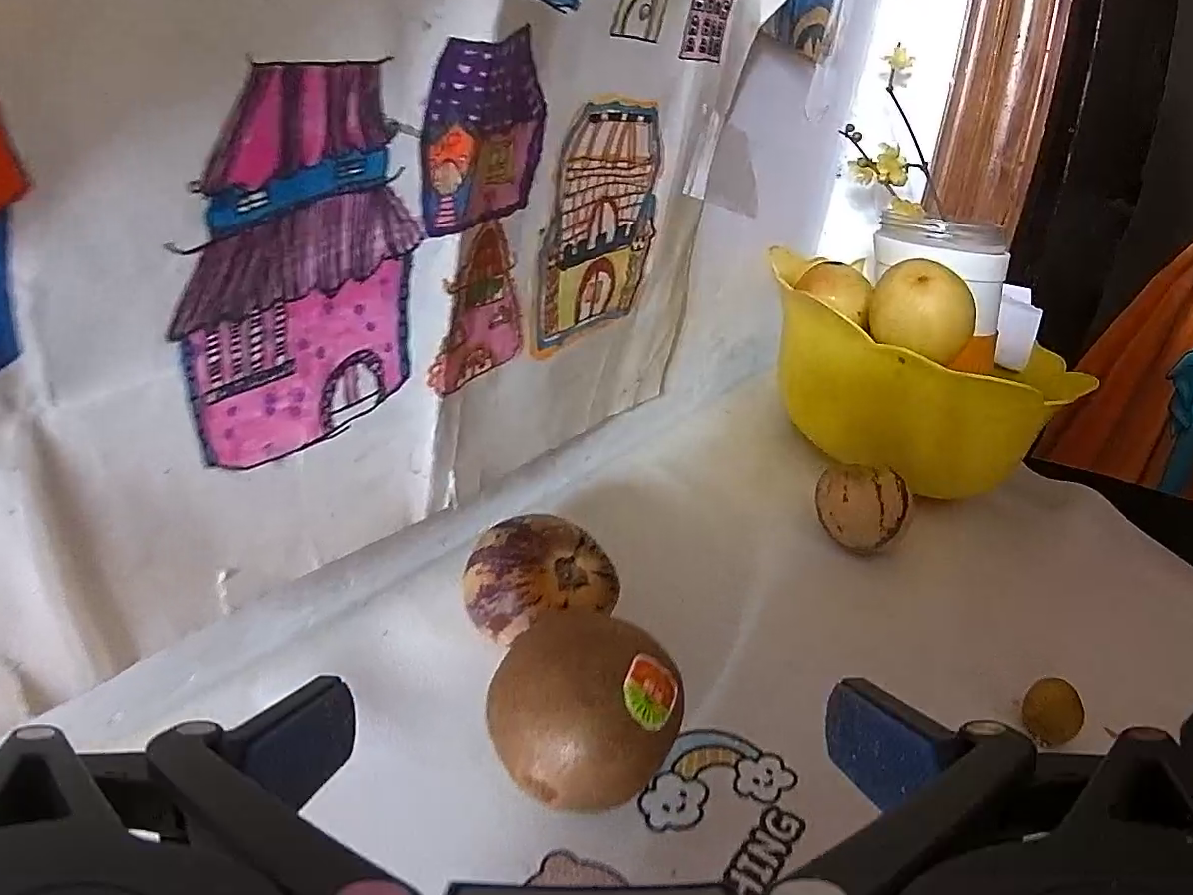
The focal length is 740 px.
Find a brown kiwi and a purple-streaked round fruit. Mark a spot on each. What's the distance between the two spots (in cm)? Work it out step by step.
Brown kiwi: pixel (570, 738), depth ≈ 18.9 cm
Purple-streaked round fruit: pixel (536, 563), depth ≈ 24.3 cm
Gap across the image ≈ 4.4 cm
Depth gap = 24.3 - 18.9 = 5.4 cm
Distance = √(gap across the image² + depth gap²) = √(4.4² + 5.4²) = 7.0 cm
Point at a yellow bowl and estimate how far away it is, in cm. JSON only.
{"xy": [863, 401], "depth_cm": 38.1}
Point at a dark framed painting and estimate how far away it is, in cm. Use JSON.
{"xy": [1157, 252], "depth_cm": 60.8}
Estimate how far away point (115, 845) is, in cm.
5.9
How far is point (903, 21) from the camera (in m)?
0.425
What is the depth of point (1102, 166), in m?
0.561
